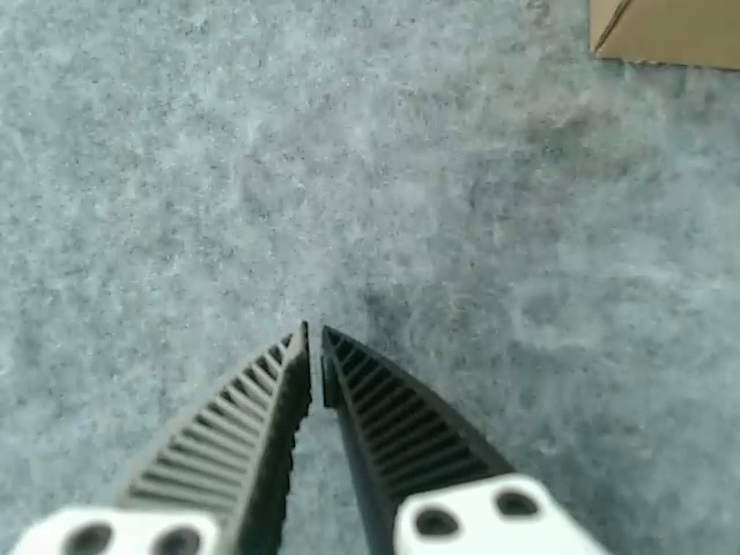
<question>Verify: the surface at (162, 154) has smaller depth from the camera than the surface at (290, 426).
1: Yes
2: No</question>
<answer>2</answer>
<question>Please verify whether the lens is less than 10 inches from the surface at (604, 480).
1: Yes
2: No</question>
<answer>1</answer>
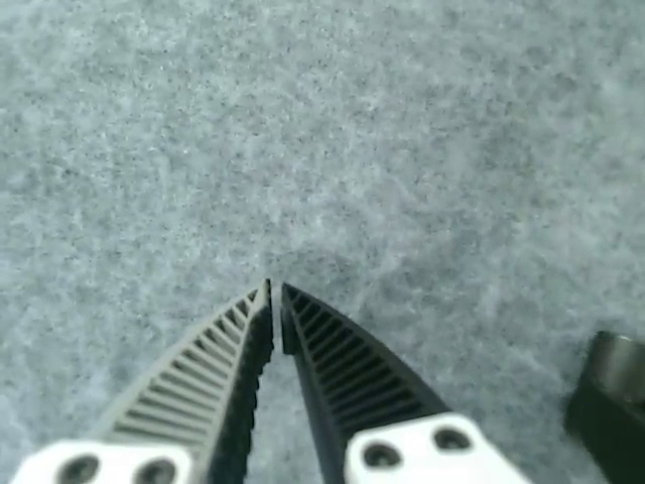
<question>Verify: the surface at (468, 36) has smaller depth from the camera than the surface at (266, 313).
1: No
2: Yes</question>
<answer>1</answer>
<question>Please verify whether the lens is less than 3.7 inches from the surface at (551, 212).
1: No
2: Yes</question>
<answer>1</answer>
